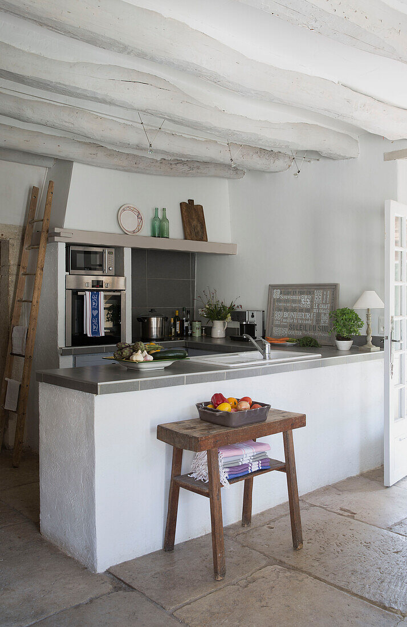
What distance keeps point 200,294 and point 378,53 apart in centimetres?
389

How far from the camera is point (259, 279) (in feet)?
18.3

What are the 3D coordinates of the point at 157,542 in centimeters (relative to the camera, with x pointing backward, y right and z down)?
(-285, -25, 124)

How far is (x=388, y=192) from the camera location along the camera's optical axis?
173 inches

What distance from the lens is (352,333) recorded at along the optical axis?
4391 mm

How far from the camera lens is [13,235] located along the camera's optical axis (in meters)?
4.96

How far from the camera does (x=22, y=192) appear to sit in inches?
195

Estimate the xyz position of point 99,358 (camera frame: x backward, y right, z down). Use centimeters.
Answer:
(-471, -93, 41)

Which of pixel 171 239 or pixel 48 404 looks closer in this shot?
pixel 48 404

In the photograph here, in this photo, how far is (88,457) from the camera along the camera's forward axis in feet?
8.70

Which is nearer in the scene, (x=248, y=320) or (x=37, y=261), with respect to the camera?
(x=37, y=261)

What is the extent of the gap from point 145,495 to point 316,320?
2.70m

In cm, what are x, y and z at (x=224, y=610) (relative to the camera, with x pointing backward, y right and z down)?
(-229, 9, 129)

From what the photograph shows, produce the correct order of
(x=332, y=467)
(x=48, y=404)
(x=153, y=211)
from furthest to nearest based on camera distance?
(x=153, y=211) > (x=332, y=467) > (x=48, y=404)

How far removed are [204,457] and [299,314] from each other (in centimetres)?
261

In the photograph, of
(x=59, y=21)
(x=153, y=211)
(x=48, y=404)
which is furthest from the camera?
(x=153, y=211)

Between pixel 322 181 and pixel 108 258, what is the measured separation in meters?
2.12

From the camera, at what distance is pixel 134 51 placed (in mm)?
2619

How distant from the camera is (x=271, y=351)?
4027 millimetres

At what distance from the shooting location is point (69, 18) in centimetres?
235

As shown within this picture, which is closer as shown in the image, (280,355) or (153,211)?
(280,355)

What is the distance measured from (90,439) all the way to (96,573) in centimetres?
65

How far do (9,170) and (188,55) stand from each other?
9.01ft
